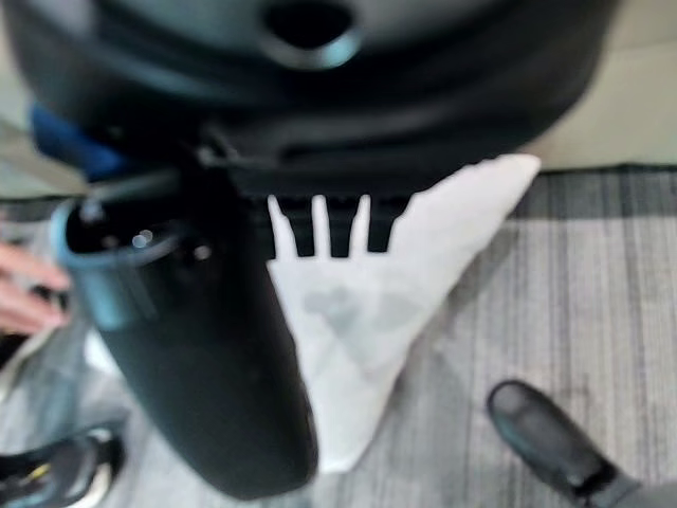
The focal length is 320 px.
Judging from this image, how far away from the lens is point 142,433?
48.2 centimetres

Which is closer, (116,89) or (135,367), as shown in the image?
(116,89)

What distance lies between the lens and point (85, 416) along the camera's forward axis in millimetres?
531

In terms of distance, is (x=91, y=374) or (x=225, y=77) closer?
(x=225, y=77)

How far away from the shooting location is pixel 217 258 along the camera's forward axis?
2.55 inches

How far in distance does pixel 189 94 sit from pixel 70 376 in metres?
0.730

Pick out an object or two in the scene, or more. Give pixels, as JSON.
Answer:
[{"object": "cushion", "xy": [391, 307]}]

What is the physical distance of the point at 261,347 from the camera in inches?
3.05

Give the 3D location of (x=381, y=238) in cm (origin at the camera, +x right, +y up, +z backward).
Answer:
(1.8, 1.1, -13.0)

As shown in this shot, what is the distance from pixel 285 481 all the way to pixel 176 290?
0.255ft

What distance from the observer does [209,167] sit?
62mm

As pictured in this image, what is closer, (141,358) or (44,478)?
(141,358)

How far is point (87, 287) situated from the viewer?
0.058 meters

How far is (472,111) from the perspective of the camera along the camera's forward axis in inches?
2.04

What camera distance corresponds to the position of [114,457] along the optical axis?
0.486 metres

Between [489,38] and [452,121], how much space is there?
0.012m

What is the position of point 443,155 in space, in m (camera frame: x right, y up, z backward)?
(0.020, 0.020, -0.059)

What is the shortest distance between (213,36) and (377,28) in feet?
0.071
